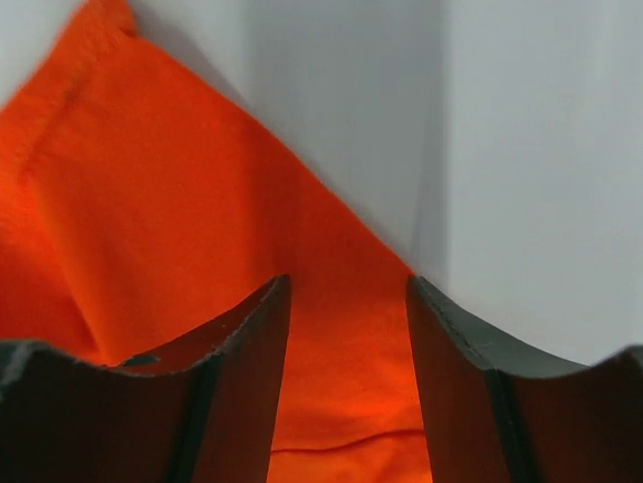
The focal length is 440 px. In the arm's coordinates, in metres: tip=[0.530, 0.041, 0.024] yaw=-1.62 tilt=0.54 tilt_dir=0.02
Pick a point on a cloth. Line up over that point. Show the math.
Cloth: at (146, 205)
Where the gripper would land: (342, 264)
Error right in the picture: about -0.063 m
Error up in the picture: about 0.022 m
Picture right, in the arm's axes = (cos(yaw), sin(yaw)) = (cos(-1.62), sin(-1.62)) = (-0.049, -0.999)
Picture up, in the arm's axes = (-sin(yaw), cos(yaw)) = (0.999, -0.049)
Move = error right * picture right + error up * picture up = -0.063 * (-0.049, -0.999) + 0.022 * (0.999, -0.049) = (0.025, 0.062) m
Target = tip + move = (0.530, 0.041) + (0.025, 0.062) = (0.555, 0.103) m
Distance to move = sqrt(0.025^2 + 0.062^2) = 0.067 m
Lined up to begin with (within 0.02 m)? 0.067 >= 0.02, so no
